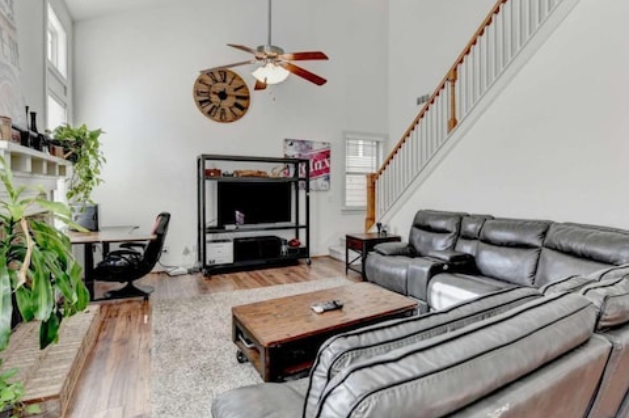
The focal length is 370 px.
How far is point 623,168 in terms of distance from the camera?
279cm

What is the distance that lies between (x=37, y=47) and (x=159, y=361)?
3.05 metres

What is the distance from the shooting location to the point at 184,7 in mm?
5399

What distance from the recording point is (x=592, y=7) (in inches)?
116

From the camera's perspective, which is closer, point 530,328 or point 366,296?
point 530,328

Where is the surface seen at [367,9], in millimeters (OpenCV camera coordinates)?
(1016, -3790, 6774)

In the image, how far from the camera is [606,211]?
295cm

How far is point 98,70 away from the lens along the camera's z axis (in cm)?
509

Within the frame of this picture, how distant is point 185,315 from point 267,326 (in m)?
1.64

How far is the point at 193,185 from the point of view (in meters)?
5.67

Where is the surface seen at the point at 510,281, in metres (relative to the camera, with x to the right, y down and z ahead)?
(1.82, 0.66, 3.37)

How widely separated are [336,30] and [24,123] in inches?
198

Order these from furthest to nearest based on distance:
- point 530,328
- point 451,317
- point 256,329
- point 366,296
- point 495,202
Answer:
point 495,202, point 366,296, point 256,329, point 451,317, point 530,328

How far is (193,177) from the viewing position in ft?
18.6

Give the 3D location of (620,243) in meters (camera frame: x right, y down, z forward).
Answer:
(2.24, 0.25, 2.59)

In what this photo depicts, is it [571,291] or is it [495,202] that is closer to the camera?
[571,291]

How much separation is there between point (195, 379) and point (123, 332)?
1.18 metres

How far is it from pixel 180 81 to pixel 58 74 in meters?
1.52

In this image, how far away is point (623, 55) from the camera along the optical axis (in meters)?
2.75

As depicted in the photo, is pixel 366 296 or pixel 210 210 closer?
pixel 366 296

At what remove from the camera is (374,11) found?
6853mm

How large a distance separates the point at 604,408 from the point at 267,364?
1.65 m

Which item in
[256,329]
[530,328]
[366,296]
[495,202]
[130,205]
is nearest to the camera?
[530,328]
